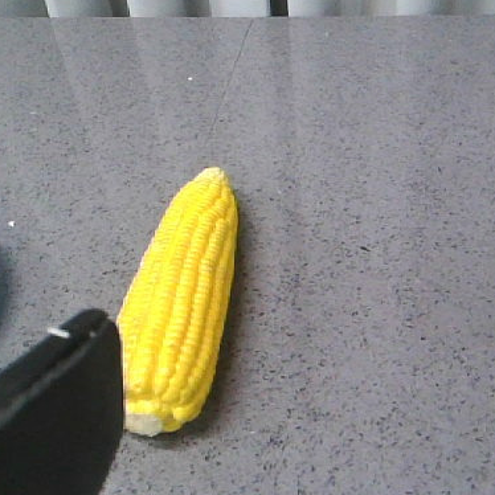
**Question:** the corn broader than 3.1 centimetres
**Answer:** yes

